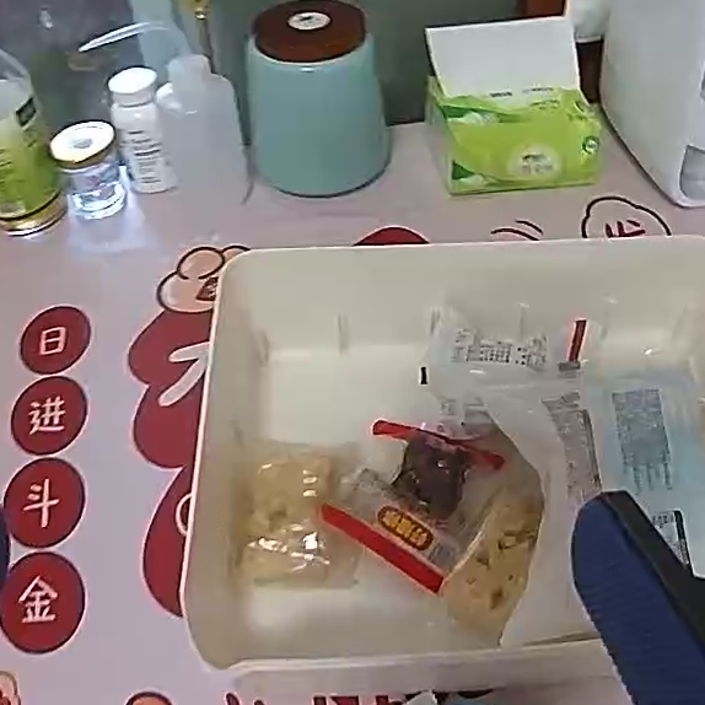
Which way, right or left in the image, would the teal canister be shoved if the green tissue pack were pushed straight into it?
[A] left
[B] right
[A]
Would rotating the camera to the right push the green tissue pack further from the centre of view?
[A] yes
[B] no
[B]
